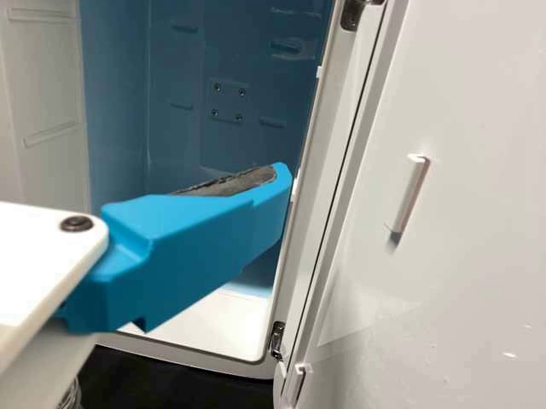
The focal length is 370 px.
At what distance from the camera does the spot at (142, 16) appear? roughly 413 mm
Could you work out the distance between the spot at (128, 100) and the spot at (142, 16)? roughly 92 mm
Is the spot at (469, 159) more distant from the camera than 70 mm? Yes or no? yes
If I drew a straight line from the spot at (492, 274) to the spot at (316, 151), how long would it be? roughly 143 mm
